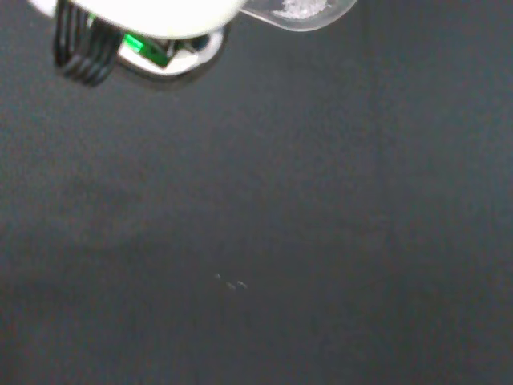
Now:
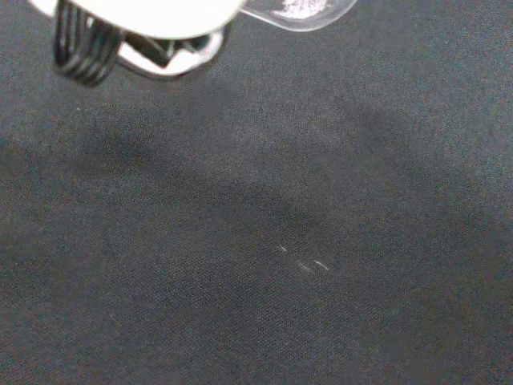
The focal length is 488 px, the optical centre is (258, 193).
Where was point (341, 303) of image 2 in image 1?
[256, 306]
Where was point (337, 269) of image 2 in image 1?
[254, 285]
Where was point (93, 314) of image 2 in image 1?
[105, 323]
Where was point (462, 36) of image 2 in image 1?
[340, 119]
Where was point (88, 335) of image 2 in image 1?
[103, 336]
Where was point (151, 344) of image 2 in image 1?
[141, 339]
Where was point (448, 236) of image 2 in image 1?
[324, 259]
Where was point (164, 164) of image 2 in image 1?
[142, 225]
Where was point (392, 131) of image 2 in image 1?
[290, 192]
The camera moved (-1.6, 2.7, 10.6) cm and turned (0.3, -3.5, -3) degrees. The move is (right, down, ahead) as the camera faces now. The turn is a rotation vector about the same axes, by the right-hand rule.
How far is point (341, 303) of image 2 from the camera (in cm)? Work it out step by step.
Match in image 1: (256, 306)
Lens distortion: small
Without the rotation = (256, 306) rotated by (-0.3, 3.5, 3) degrees = (280, 309)
Shift in x = 280 - 341 = -61 px
Pixels from centre = 280 - 258 = 22 px
Depth = (focal length · move right - pixels from centre · move ahead) / shift = (488 · (-1.6) - 22 · 10.6) / (-61) = (-780.8 - 233.2) / (-61) = -1014 / (-61) = 16.6 cm
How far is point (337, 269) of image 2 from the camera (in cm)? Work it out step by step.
Match in image 1: (254, 285)
Lens distortion: small
Without the rotation = (254, 285) rotated by (-0.3, 3.5, 3) degrees = (279, 288)
Shift in x = 279 - 337 = -58 px
Pixels from centre = 279 - 258 = 21 px
Depth = (focal length · move right - pixels from centre · move ahead) / shift = (488 · (-1.6) - 21 · 10.6) / (-58) = (-780.8 - 222.6) / (-58) = -1003.4 / (-58) = 17.3 cm
